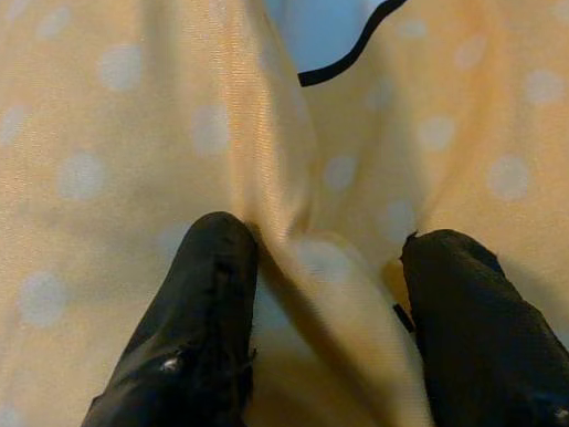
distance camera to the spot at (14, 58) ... 12.1cm.
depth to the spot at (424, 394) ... 7.8cm.
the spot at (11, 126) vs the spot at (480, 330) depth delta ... 4.5cm.
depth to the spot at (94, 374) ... 9.0cm.
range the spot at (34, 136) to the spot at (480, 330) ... 10.5cm.
